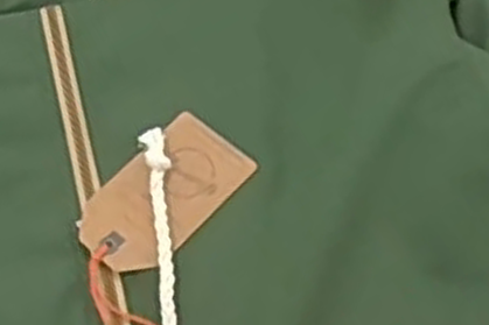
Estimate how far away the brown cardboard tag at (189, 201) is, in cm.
52.1
